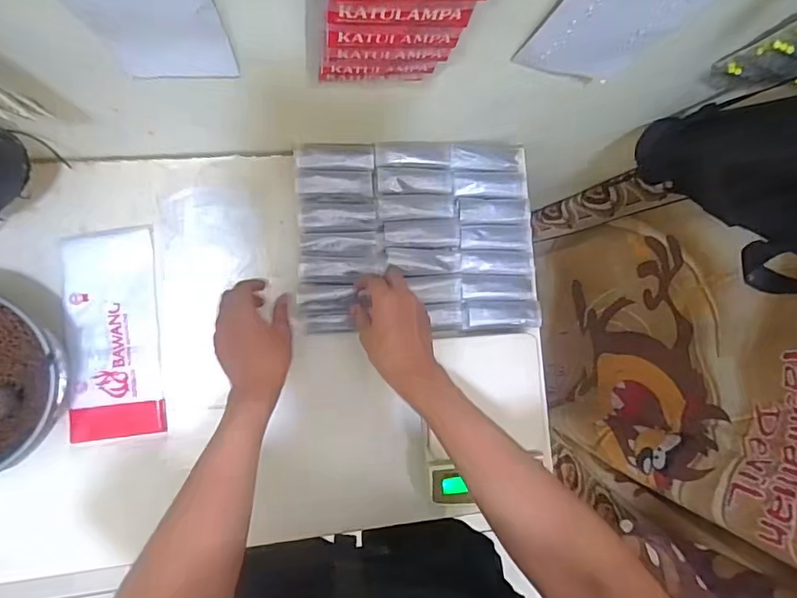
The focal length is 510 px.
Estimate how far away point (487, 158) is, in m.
0.682
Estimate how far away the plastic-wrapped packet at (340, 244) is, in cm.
64.8
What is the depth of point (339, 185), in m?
0.640
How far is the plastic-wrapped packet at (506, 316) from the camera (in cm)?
67.7
